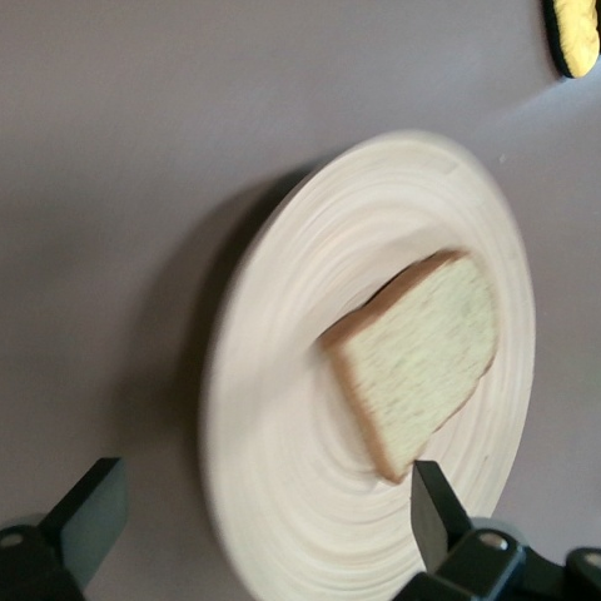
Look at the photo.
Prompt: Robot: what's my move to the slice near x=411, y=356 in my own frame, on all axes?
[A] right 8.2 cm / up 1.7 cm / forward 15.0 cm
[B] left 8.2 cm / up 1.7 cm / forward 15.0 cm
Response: [A] right 8.2 cm / up 1.7 cm / forward 15.0 cm

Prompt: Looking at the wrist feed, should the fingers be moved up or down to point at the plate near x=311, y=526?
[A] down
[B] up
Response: [A] down

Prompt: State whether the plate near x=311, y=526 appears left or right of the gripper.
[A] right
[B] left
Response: [A] right

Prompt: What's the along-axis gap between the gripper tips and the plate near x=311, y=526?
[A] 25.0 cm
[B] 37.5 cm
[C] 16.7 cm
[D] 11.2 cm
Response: [D] 11.2 cm

